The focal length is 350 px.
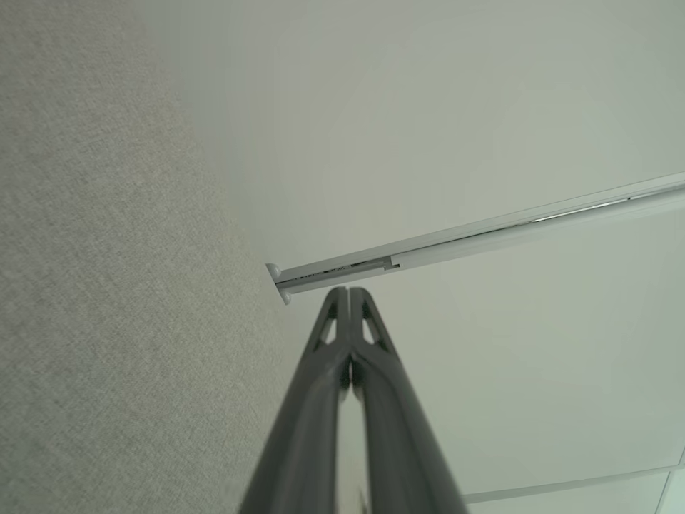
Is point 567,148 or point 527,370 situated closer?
point 567,148

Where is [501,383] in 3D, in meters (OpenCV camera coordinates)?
(0.437, 0.346, 0.918)

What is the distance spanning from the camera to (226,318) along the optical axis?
0.957ft

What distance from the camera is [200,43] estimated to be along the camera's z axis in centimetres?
61.0

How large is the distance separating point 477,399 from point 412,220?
0.577 m

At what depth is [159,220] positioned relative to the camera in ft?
0.801

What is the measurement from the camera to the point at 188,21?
0.596 m

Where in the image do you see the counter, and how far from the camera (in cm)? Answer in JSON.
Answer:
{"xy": [42, 285], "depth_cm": 15.4}

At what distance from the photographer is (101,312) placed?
17.9cm

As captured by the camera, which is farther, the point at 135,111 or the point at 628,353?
the point at 628,353

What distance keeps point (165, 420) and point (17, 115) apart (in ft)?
0.567

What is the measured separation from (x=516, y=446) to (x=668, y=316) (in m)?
0.578

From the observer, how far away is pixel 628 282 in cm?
74.8

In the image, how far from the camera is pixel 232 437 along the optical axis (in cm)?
25.0

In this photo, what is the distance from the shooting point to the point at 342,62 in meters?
0.611

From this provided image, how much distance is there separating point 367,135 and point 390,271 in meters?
0.297

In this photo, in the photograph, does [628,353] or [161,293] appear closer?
[161,293]

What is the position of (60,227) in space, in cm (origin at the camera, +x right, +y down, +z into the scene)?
(-13.7, -1.4, 17.0)
